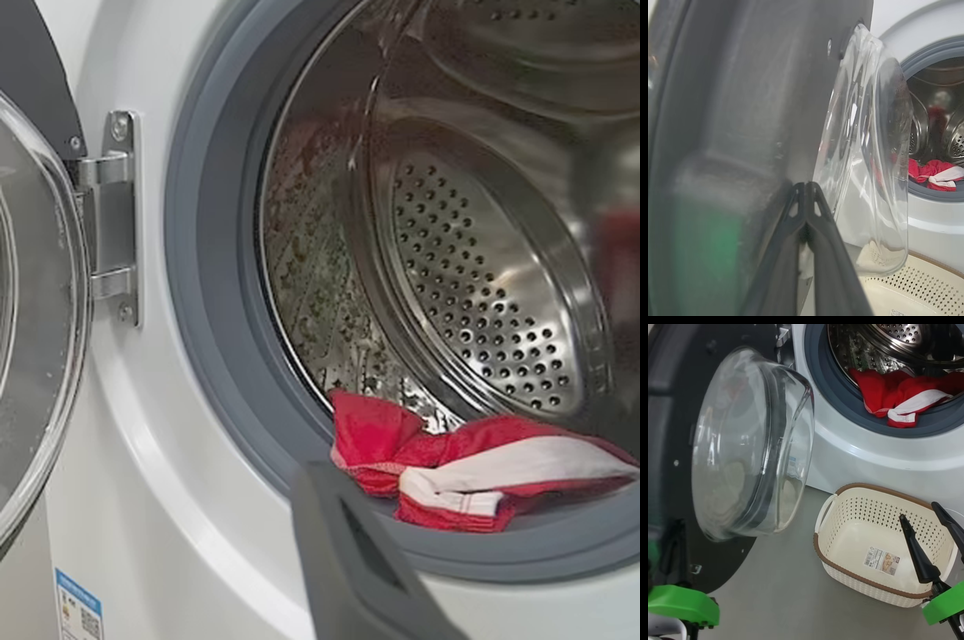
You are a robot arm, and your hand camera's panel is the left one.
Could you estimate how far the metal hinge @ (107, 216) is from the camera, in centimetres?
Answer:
51.9cm
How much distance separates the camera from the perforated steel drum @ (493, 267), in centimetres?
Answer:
80.9cm
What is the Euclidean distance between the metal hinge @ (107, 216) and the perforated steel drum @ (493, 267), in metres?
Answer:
0.418m
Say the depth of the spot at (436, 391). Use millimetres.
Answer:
839mm
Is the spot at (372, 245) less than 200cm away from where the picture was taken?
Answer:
Yep
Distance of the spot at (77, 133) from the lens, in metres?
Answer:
0.473m
